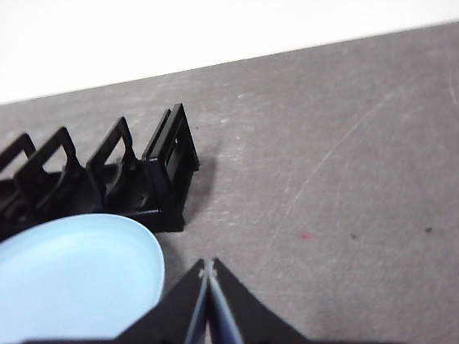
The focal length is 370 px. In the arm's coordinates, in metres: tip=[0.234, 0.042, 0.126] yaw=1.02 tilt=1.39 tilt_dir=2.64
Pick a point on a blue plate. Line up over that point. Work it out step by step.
Blue plate: pixel (45, 284)
Spot straight below the gripper: below the image
Offset right in the image ≈ -0.170 m
Offset up in the image ≈ 0.145 m
Image right, in the arm's axes = (cos(yaw), sin(yaw)) = (cos(1.02), sin(1.02)) = (0.523, 0.852)
Image up, in the arm's axes = (-sin(yaw), cos(yaw)) = (-0.852, 0.523)
Move = offset right × image right + offset up × image up = -0.170 × (0.523, 0.852) + 0.145 × (-0.852, 0.523) = (-0.212, -0.069) m
Target = tip + move = (0.234, 0.042) + (-0.212, -0.069) = (0.022, -0.027) m
Length of the move = √((-0.212)² + (-0.069)²) = 0.223 m
Lined up to begin with (within 0.02 m)? 0.223 ≥ 0.02, so no
